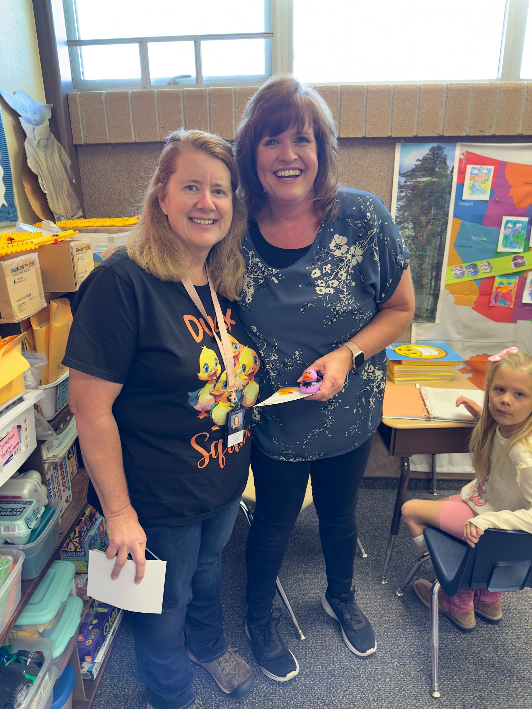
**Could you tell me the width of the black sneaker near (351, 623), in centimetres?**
8.8 cm

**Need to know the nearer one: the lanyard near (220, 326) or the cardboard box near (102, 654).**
The lanyard

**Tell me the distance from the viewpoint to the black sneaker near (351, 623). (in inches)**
70.2 in

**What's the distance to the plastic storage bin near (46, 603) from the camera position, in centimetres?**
136.1 cm

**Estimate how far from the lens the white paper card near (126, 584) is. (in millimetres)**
1268 mm

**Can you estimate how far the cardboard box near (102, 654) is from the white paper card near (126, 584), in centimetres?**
57.1 cm

